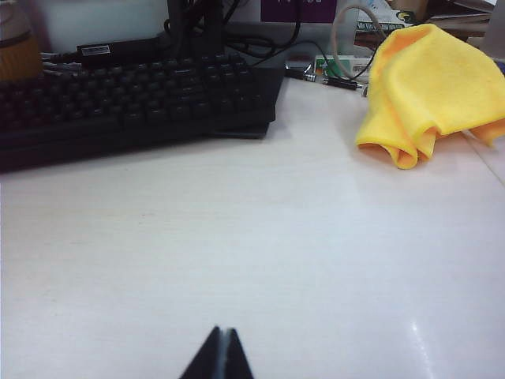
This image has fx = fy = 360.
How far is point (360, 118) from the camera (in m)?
0.46
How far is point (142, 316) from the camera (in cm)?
23.5
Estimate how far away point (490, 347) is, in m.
0.22
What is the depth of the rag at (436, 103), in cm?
37.1
